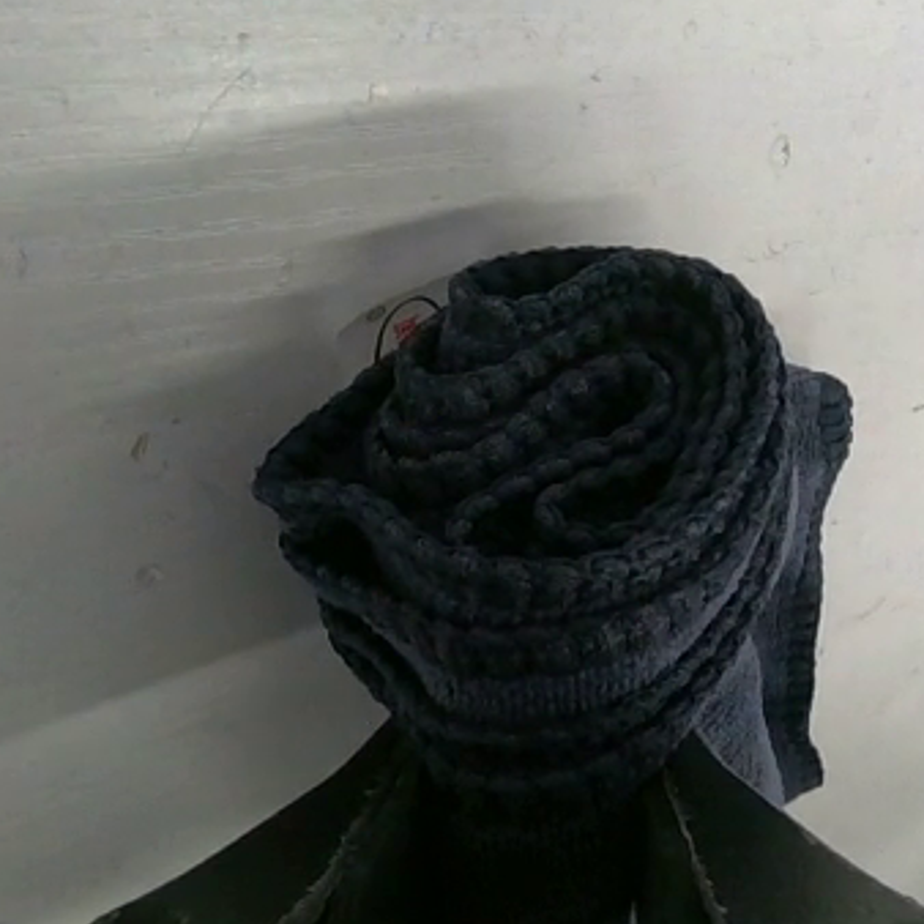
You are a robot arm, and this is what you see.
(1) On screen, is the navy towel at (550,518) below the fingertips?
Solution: no
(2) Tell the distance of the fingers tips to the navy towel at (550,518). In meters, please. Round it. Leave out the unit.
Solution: 0.05
